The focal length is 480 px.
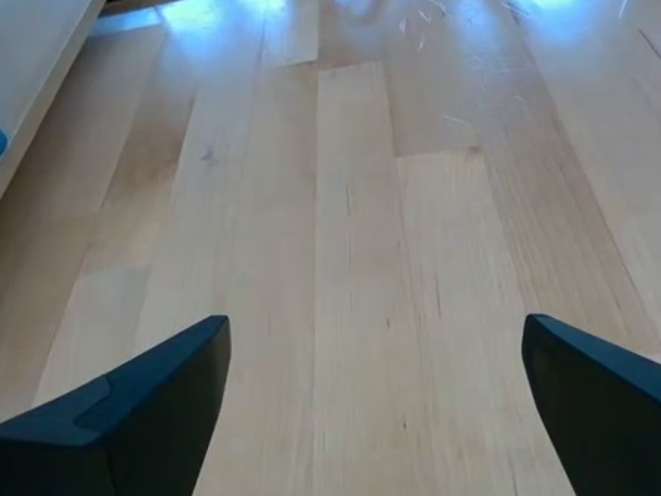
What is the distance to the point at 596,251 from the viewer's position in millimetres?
218

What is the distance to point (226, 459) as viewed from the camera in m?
0.194

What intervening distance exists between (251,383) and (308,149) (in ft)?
0.486

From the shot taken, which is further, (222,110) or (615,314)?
(222,110)

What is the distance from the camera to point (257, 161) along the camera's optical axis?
11.72 inches

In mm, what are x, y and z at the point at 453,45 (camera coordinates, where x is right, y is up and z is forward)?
(84, 139, 330)

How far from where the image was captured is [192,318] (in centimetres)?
23.8

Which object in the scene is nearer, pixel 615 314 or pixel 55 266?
pixel 615 314

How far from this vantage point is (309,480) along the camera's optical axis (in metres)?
0.183

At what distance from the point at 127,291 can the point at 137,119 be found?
0.154 metres

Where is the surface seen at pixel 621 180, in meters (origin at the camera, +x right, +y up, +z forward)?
(0.144, 0.033, 0.238)

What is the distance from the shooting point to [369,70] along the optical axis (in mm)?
331

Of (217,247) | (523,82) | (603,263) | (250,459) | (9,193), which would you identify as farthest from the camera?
(9,193)

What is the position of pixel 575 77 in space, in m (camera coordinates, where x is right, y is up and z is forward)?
(0.146, 0.102, 0.288)

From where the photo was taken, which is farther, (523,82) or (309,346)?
(523,82)

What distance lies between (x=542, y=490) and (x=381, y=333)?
0.084 metres

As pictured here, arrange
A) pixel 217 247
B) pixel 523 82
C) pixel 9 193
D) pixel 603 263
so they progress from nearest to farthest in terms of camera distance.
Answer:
pixel 603 263 → pixel 217 247 → pixel 523 82 → pixel 9 193

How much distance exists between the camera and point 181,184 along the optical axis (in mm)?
297

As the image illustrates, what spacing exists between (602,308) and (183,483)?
18.4cm

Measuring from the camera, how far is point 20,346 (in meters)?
0.247

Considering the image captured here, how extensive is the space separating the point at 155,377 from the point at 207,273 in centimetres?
18.4

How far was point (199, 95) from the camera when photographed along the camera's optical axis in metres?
0.352

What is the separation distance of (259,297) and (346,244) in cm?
5.2
